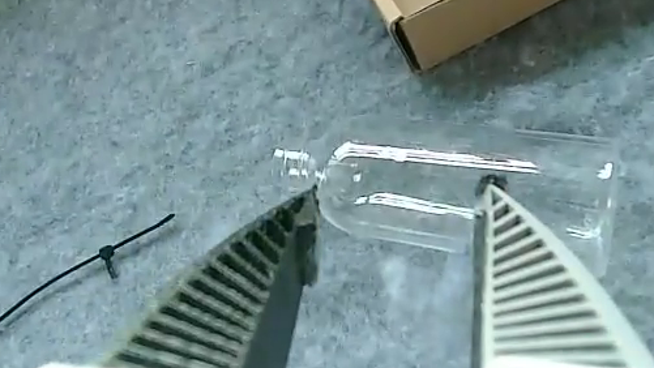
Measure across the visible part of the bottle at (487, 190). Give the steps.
True span ≈ 12.4 cm
Edge pixels: (276, 162), (614, 208)
Span in pixels = √((614 − 276)² + (208 − 162)²) = 341 px
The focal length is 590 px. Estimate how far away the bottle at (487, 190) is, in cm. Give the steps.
Distance = focal length × true span / span in pixels = 590 × 12.4 / 341 = 21.5 cm
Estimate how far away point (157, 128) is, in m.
0.266
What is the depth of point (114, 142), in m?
0.271
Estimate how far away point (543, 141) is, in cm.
20.7
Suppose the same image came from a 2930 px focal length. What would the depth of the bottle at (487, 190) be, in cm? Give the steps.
Distance = focal length × true span / span in pixels = 2930 × 12.4 / 341 = 106.5 cm
